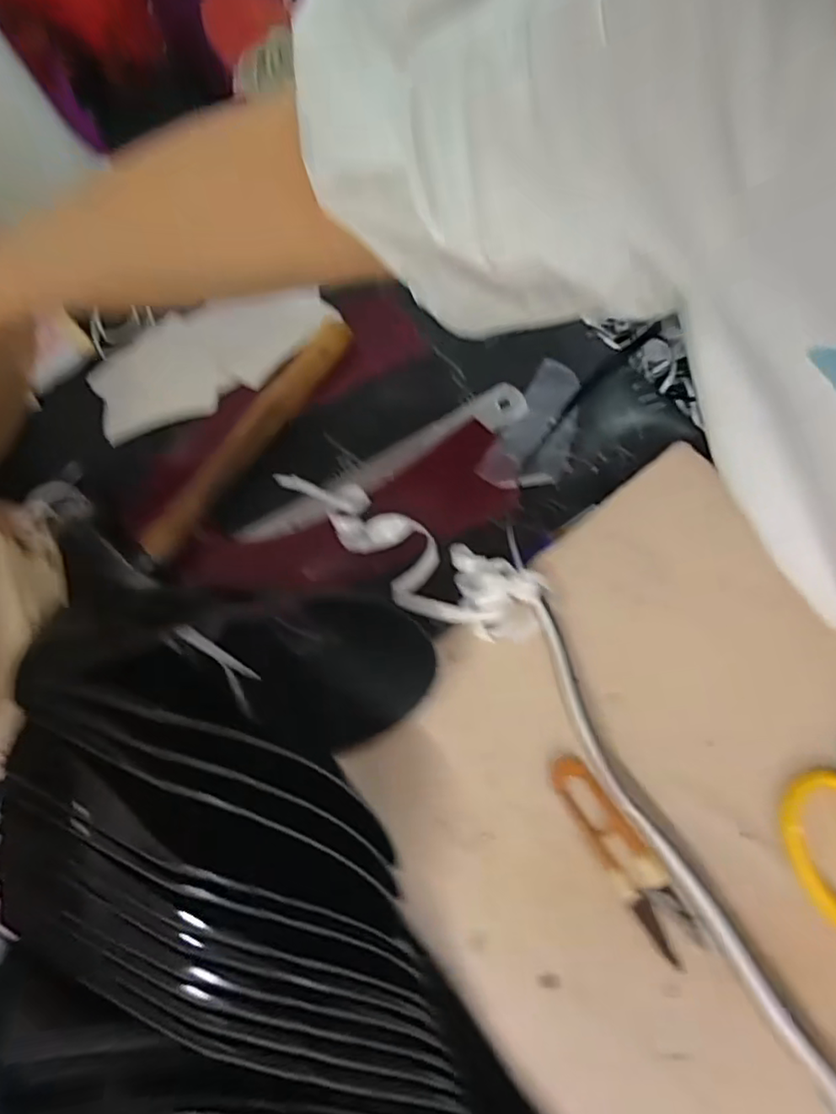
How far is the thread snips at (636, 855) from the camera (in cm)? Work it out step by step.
Opposite edges: (551, 758), (682, 968)
Real size ≈ 12.5 cm
Apparent size = sqrt((682 - 551)^2 + (968 - 758)^2) = 248 px
Focal length ≈ 620 px
Depth = focal length * real size / apparent size = 620 * 12.5 / 248 = 31.2 cm
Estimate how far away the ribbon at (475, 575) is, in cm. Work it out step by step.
Opposite edges: (274, 477), (543, 607)
Real size ≈ 18.3 cm
Apparent size = sqrt((543 - 274)^2 + (607 - 477)^2) = 299 px
Depth = focal length * real size / apparent size = 620 * 18.3 / 299 = 37.9 cm
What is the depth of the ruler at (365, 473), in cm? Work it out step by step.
Opposite edges: (253, 543), (521, 393)
Real size ≈ 20.6 cm
Apparent size = sqrt((521 - 253)^2 + (543 - 393)^2) = 307 px
Depth = focal length * real size / apparent size = 620 * 20.6 / 307 = 41.6 cm
